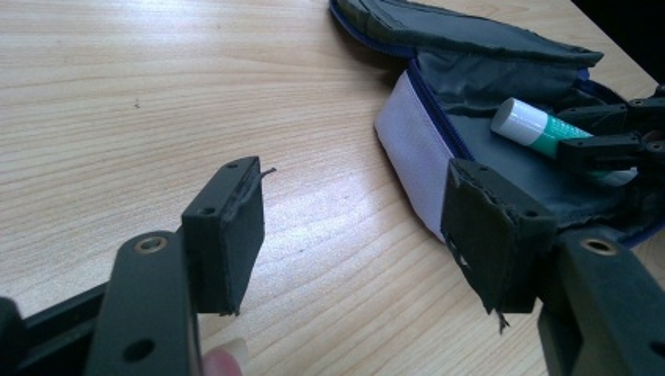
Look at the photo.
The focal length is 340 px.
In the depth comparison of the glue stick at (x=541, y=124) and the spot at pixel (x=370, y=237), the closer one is the spot at pixel (x=370, y=237).
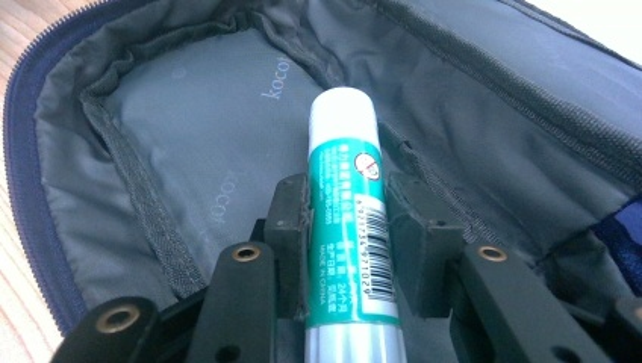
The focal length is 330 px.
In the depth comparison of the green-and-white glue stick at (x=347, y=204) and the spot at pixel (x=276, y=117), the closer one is the green-and-white glue stick at (x=347, y=204).
